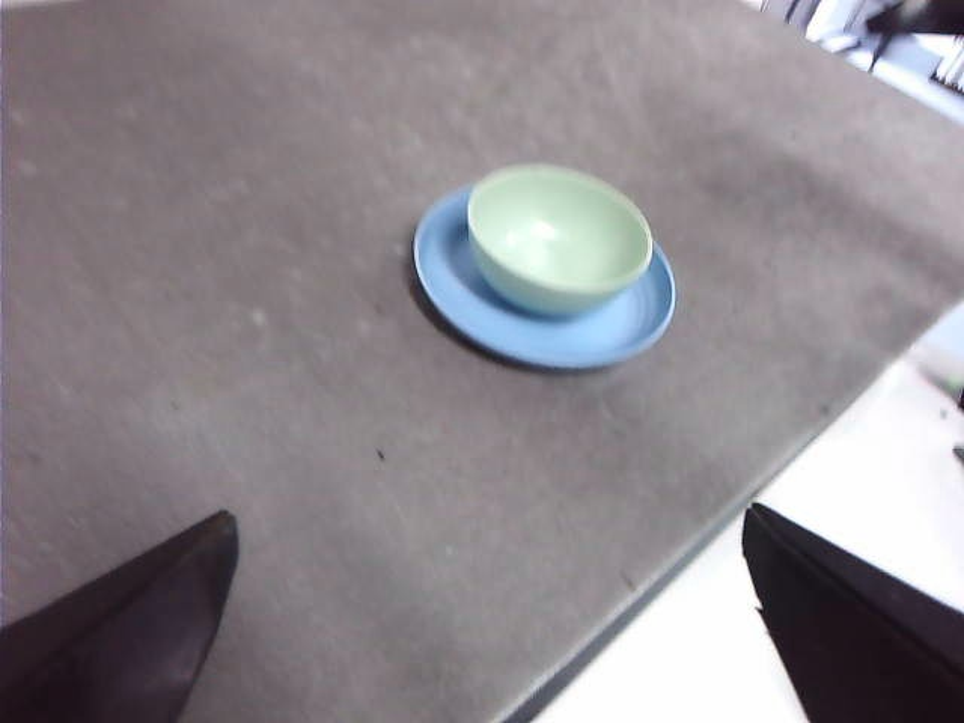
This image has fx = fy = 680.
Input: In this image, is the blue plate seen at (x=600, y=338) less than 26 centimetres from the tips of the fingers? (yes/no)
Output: no
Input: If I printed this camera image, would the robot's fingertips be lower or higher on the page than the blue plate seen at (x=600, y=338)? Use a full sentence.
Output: The robot's fingertips are lower in the camera image.
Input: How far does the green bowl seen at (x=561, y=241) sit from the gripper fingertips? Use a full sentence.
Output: The gap from the gripper tips to the green bowl is around 44.9 centimetres.
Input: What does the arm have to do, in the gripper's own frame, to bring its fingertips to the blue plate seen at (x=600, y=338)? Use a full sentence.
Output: Using the gripper's own axes, the move from the fingertips to the blue plate seen at (x=600, y=338) is 7.6 centimetres to the right, 8.6 centimetres down and 36.6 centimetres forward.
